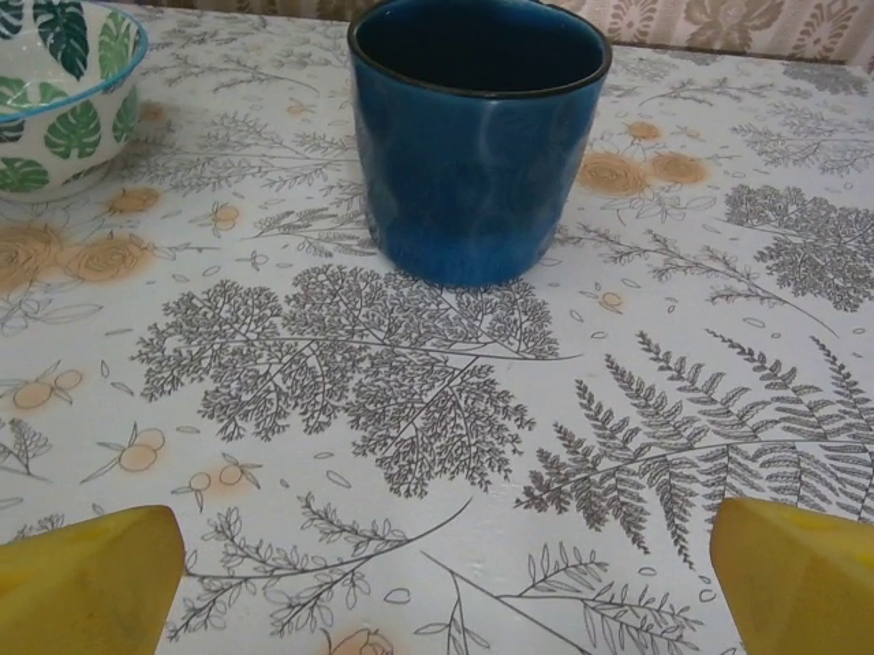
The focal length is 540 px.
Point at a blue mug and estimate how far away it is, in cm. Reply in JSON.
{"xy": [477, 130], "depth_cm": 16.0}
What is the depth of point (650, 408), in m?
0.188
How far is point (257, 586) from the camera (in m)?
0.144
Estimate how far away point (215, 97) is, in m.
0.310
